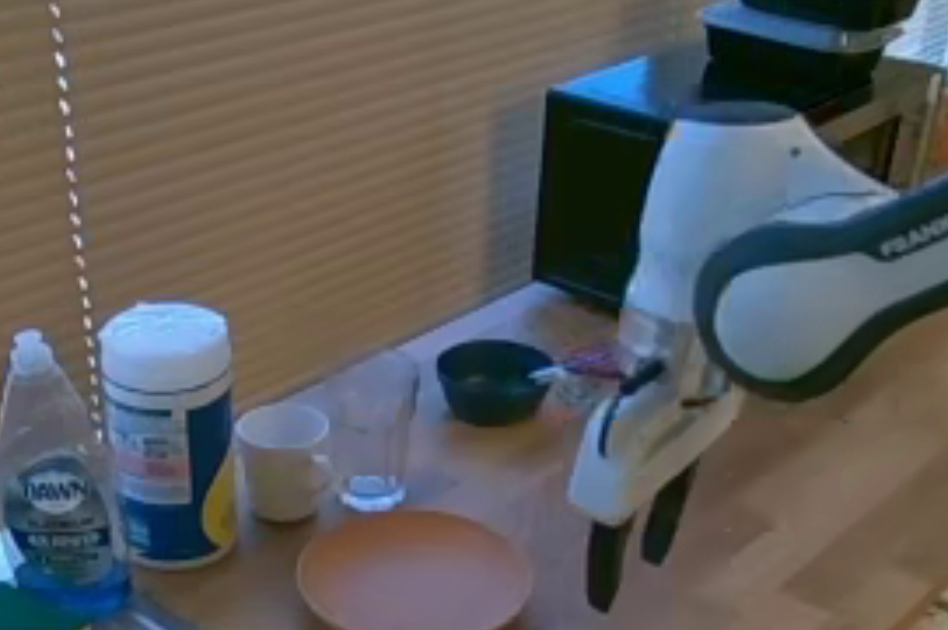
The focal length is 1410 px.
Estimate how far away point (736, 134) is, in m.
0.830
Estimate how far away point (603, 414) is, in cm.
87.6
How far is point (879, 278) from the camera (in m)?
0.730
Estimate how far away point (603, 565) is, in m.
0.977
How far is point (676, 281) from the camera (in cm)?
88.0
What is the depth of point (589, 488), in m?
0.905
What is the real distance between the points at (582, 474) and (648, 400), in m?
0.063
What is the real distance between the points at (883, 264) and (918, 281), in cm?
1.9
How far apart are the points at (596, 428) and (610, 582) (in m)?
0.140
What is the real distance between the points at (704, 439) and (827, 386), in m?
0.226
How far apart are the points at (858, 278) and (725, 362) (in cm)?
8.5
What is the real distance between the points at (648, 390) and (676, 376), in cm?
1.9
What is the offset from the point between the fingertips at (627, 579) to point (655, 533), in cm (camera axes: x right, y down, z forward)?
2.5, -3.3, 1.8
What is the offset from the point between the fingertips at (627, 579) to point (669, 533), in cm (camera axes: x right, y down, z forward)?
3.3, -3.3, 1.0
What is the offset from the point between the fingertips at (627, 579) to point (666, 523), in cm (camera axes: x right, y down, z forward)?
3.1, -4.1, 0.8
